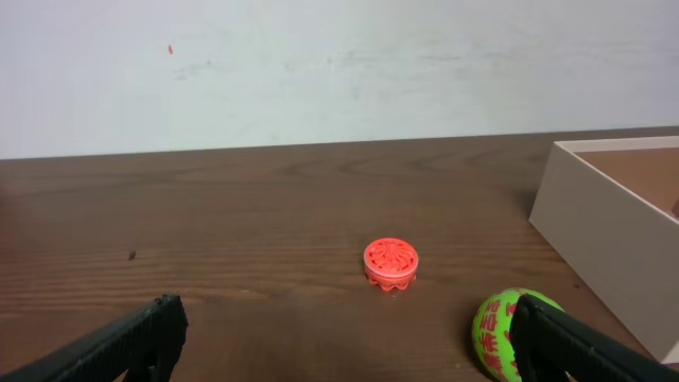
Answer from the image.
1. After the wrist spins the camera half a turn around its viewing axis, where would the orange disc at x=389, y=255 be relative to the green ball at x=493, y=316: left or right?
Right.
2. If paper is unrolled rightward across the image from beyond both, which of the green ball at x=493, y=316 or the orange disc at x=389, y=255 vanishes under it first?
The orange disc.
